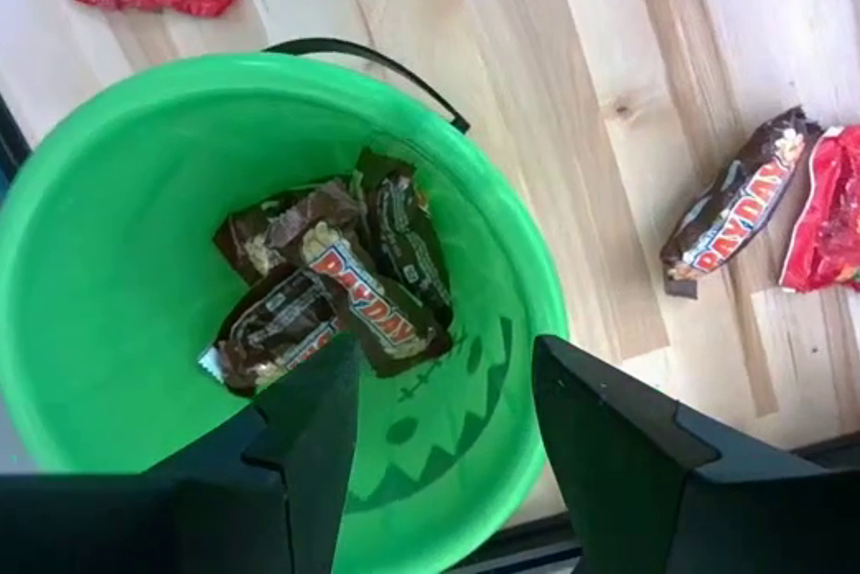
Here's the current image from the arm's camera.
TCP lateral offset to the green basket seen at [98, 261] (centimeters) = 11.5 left
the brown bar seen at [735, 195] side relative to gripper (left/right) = right
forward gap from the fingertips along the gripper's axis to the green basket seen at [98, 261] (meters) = 0.072
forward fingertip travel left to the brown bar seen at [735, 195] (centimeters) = 13.3
